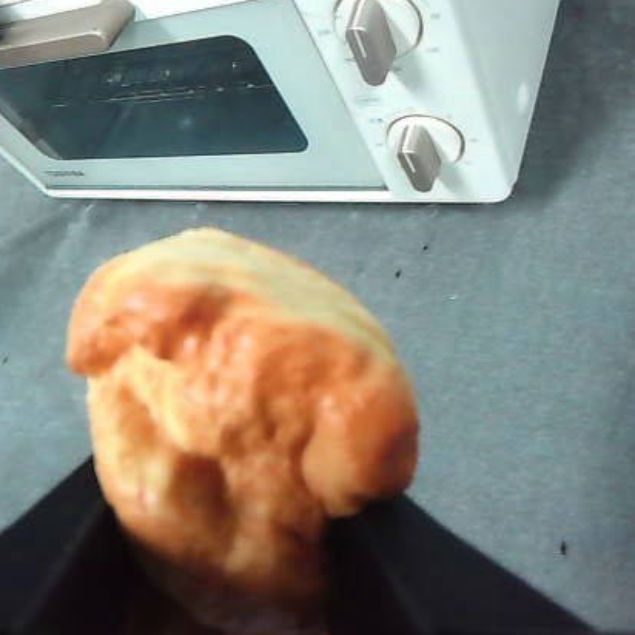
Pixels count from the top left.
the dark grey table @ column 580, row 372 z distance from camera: 32.8 cm
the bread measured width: 4.4 cm
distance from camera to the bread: 7.9 cm
